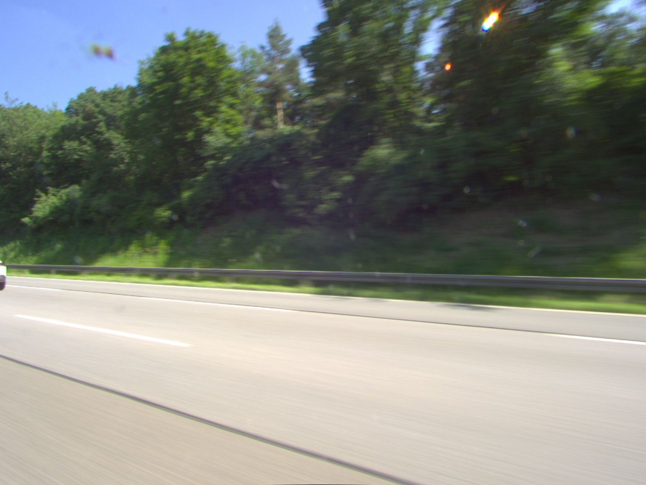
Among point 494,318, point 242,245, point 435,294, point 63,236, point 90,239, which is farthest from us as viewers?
point 63,236

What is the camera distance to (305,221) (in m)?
23.6

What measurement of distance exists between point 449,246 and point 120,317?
508 inches

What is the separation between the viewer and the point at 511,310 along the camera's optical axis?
10294 millimetres

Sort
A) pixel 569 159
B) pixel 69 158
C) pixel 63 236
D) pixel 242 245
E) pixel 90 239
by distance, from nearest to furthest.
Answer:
pixel 569 159, pixel 242 245, pixel 90 239, pixel 63 236, pixel 69 158

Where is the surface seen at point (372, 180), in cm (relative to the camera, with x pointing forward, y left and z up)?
(2124, -263, 318)

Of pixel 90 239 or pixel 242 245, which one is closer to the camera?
pixel 242 245

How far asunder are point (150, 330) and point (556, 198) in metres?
17.4

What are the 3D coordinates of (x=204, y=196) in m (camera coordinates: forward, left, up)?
(27.54, 8.26, 3.08)

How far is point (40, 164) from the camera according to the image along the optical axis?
4221 cm

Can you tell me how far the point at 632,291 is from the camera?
10.0m

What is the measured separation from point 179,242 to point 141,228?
5272mm

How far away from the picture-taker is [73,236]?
34.9 m

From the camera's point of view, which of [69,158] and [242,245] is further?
[69,158]

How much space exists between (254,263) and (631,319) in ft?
52.5

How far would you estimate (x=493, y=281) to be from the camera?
11.8m

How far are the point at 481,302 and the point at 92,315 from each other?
10.2 meters

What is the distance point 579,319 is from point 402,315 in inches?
151

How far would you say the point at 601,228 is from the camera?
15.0 metres

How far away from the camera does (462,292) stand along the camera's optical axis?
14.5 m

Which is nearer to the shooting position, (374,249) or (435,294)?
(435,294)

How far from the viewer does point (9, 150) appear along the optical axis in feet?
142

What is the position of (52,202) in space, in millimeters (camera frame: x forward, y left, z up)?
(36984, 25436, 3607)
